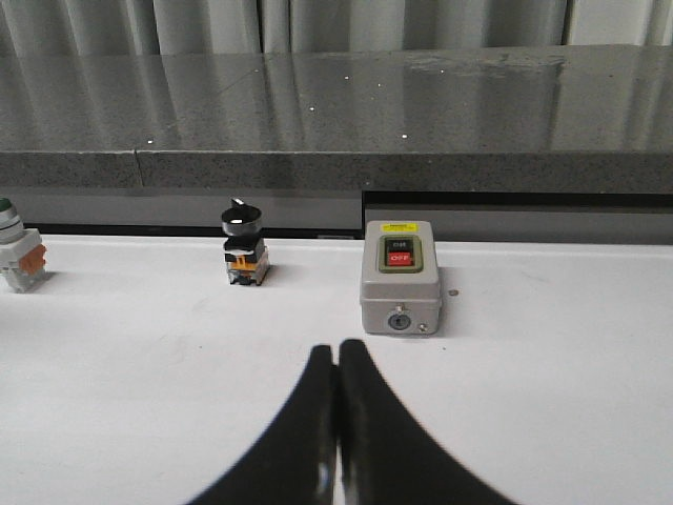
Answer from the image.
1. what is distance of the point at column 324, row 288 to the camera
Roughly 45.9cm from the viewpoint.
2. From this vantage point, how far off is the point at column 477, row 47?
That's 105.0cm.
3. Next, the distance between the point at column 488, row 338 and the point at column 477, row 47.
About 82.5cm apart.
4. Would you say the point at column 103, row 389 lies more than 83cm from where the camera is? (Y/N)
N
